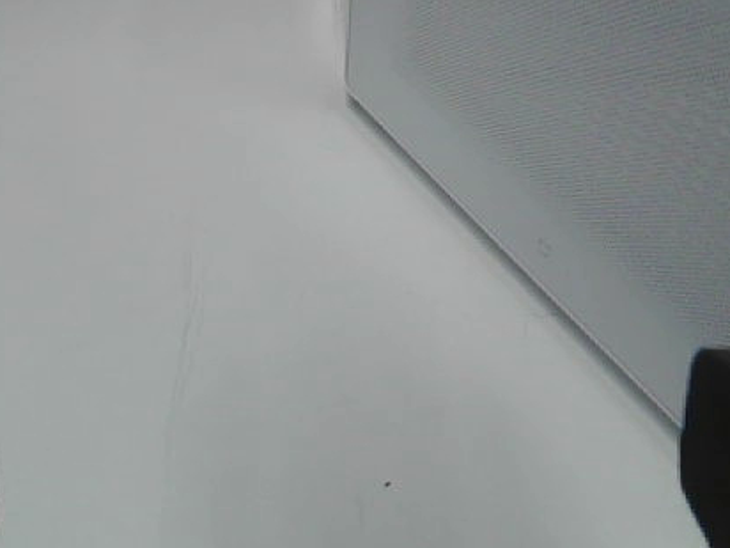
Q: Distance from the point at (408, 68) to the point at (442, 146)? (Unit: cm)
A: 4.6 cm
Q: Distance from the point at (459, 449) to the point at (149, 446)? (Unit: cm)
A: 13.9 cm
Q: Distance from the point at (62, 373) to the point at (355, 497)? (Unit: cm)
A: 15.0 cm
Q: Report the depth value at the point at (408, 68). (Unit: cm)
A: 46.7 cm
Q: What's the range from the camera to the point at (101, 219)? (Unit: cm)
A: 47.6 cm
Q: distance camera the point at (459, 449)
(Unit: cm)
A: 40.3 cm
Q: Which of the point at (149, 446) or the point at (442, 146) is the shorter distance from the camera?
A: The point at (149, 446)
